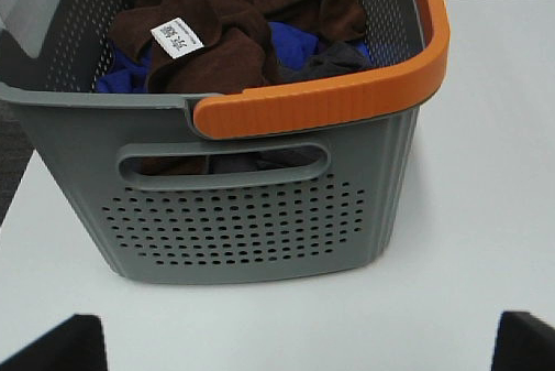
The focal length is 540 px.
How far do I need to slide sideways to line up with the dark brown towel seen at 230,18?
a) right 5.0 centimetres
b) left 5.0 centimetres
b
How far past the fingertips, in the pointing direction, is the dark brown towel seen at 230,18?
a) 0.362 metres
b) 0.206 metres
a
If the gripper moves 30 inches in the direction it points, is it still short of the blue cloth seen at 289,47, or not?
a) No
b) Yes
a
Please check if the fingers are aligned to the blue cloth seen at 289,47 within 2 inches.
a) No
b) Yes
b
